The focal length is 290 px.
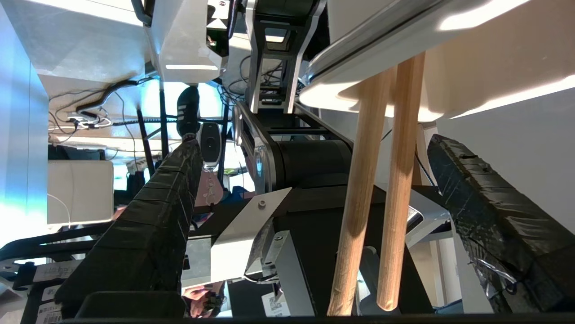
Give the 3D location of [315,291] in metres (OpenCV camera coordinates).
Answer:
(0.037, 0.143, 0.328)

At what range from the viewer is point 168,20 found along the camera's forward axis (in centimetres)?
54.3

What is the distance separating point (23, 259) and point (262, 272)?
11.99 inches

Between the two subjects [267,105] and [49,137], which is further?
[49,137]

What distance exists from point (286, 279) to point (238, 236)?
10.5 centimetres

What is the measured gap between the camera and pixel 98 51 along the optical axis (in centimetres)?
102.8

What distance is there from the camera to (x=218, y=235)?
1.128ft

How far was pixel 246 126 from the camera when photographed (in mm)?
656

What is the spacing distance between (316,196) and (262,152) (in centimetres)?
12.5

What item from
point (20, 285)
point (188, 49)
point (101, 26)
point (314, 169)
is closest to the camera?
point (20, 285)

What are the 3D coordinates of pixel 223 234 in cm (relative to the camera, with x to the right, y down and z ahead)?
(-7.0, 8.3, 34.5)

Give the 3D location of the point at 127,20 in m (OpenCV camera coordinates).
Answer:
(-0.472, -0.436, 0.894)

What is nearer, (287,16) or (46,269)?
(46,269)

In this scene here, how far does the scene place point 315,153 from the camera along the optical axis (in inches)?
18.25

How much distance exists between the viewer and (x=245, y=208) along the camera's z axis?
371 mm

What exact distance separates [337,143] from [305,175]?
91 millimetres

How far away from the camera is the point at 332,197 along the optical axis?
40.1cm

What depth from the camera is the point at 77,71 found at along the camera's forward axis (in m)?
1.152

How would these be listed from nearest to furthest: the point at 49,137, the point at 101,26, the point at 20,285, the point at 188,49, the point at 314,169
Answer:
the point at 20,285
the point at 314,169
the point at 188,49
the point at 101,26
the point at 49,137

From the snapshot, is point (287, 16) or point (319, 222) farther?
point (287, 16)

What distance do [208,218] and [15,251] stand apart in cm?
18.8

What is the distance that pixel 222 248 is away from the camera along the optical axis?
35.5 cm

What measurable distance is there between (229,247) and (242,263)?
60mm
